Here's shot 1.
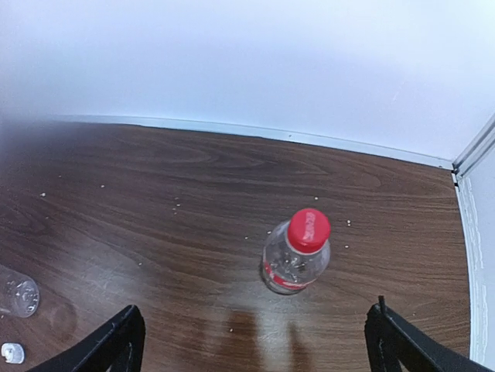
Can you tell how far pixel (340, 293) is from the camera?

30.3 centimeters

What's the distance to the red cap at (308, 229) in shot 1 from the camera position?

18.0 centimeters

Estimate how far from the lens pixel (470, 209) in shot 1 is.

36.3 centimeters

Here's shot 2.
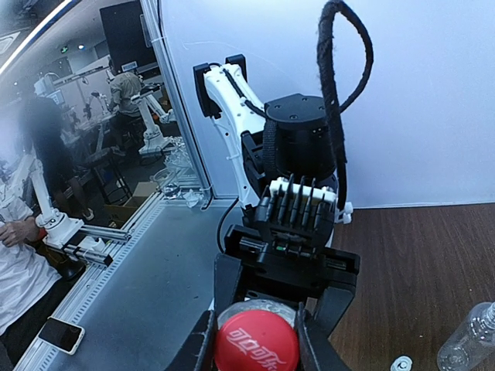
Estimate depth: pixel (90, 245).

75.8 centimeters

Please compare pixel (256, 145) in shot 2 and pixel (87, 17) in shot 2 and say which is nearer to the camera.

Pixel (256, 145) in shot 2

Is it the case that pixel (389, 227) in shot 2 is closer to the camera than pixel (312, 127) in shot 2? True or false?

False

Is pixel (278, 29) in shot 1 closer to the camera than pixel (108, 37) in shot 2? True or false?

True

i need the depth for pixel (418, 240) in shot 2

51.2 centimeters

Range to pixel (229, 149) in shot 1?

41.9 centimeters

